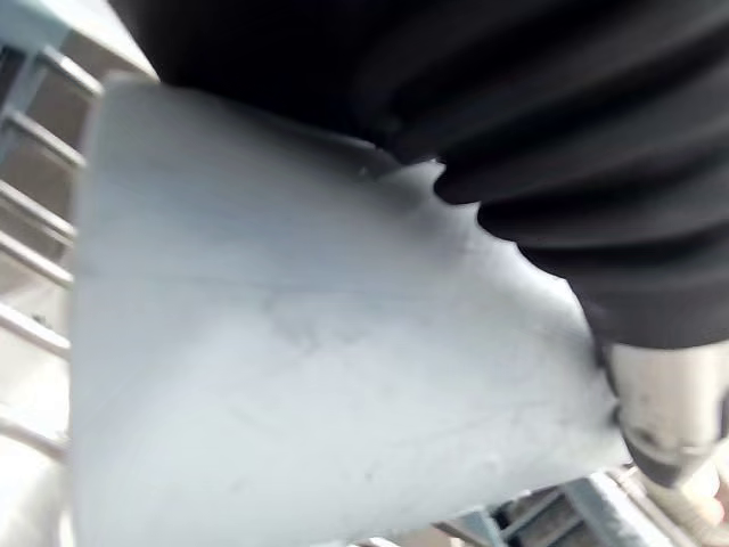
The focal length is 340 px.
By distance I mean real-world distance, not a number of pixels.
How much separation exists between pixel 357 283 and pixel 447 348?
2.7 cm

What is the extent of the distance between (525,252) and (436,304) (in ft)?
0.085

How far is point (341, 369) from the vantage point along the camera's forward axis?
0.067m

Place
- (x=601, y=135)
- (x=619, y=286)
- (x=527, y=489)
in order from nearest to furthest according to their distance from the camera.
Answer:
(x=601, y=135) → (x=619, y=286) → (x=527, y=489)

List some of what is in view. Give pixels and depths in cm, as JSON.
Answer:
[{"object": "dark cover", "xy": [571, 171], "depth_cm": 5.9}]

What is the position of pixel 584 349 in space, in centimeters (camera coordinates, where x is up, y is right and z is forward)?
(-2.1, 6.6, 10.8)

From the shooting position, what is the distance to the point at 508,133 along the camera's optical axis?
0.198ft

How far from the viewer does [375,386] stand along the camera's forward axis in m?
0.070

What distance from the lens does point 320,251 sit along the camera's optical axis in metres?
0.068

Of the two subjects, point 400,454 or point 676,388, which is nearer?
point 400,454

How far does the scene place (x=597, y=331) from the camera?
0.307 ft

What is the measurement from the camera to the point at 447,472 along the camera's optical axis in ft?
0.267

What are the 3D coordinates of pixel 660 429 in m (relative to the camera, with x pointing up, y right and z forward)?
(-0.047, 0.090, 0.108)

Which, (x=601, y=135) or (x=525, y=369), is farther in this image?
(x=525, y=369)

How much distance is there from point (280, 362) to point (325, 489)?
0.086ft

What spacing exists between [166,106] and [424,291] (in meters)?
0.061

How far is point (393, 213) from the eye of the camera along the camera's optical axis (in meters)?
0.077

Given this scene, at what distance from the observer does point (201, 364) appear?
0.056 metres
